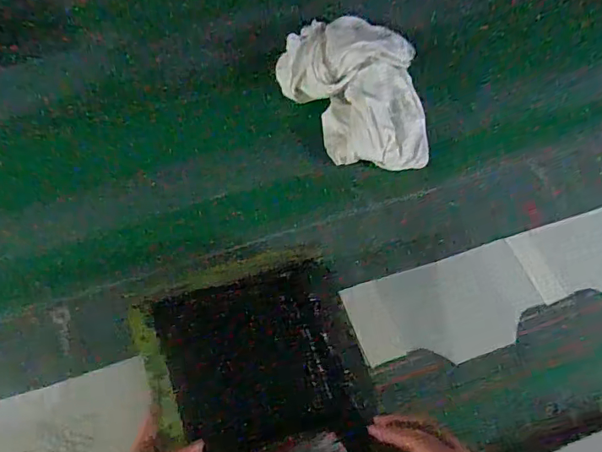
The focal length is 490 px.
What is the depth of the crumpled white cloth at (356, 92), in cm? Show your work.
Edges: (350, 15), (350, 165)
Actual size ≈ 21.7 cm
Apparent size = 165 − 15 = 150 px
Depth = focal length × actual size ÷ apparent size = 490 × 21.7 ÷ 150 = 70.9 cm
